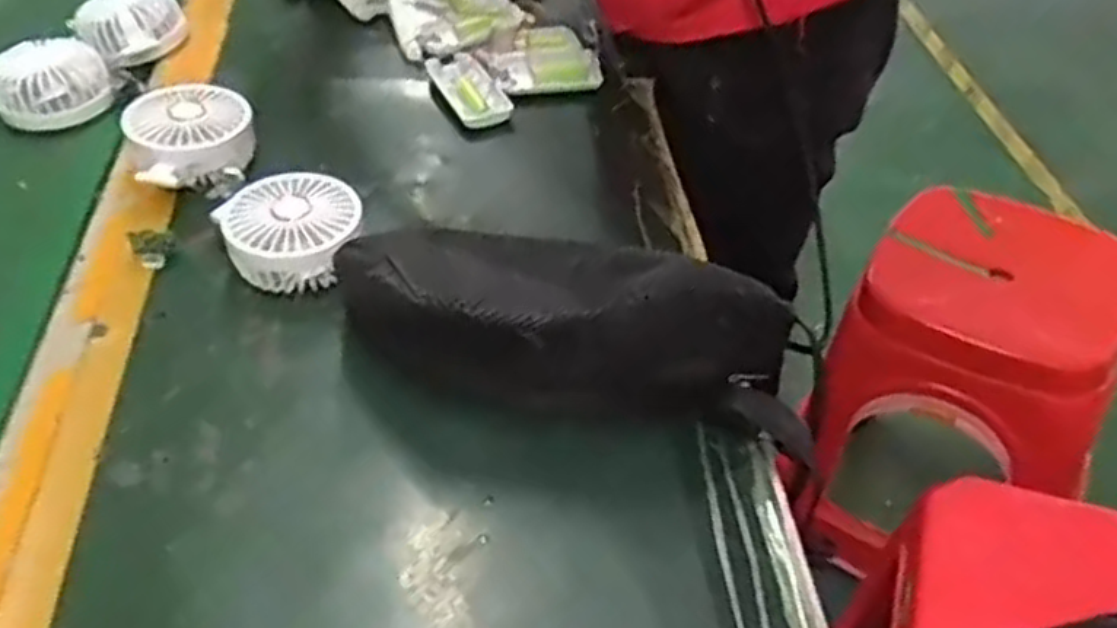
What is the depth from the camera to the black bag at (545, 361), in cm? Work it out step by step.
Opposite edges: (336, 281), (781, 367)
True size across the view: about 27.2 cm
Size in pixels = sqrt((781 - 336)^2 + (367 - 281)^2) = 453 px
Focal length: about 960 px
Depth = focal length * true size / size in pixels = 960 * 27.2 / 453 = 57.6 cm
